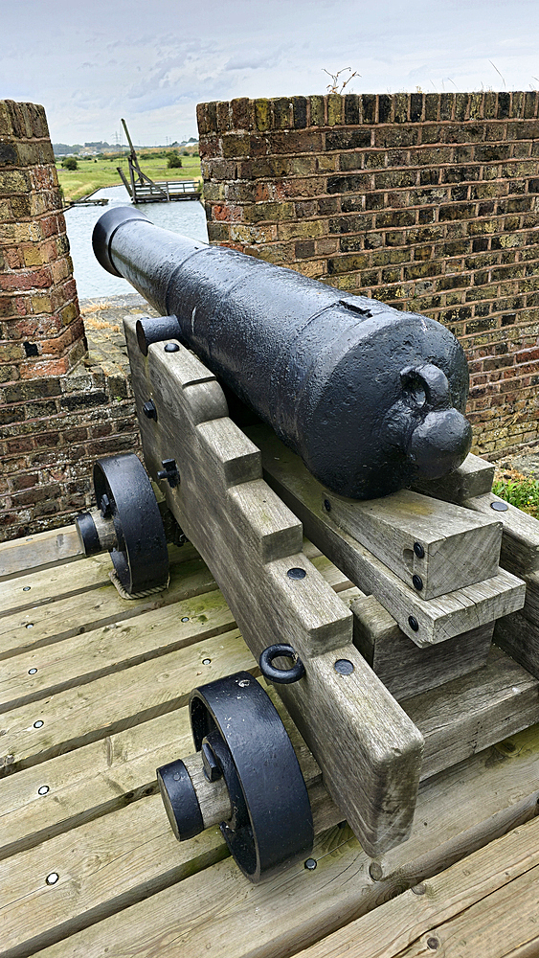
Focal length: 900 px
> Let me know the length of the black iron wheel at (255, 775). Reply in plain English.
The estimated length of the black iron wheel at (255, 775) is 0.43 m.
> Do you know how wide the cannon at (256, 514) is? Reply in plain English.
The cannon at (256, 514) is roughly 0.87 m across.
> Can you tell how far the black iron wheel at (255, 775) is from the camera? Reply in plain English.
Relative to the camera, the black iron wheel at (255, 775) sits at a depth of 1.92 m.
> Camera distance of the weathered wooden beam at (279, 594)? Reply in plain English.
By my estimate, the weathered wooden beam at (279, 594) is 2.08 m from the camera.
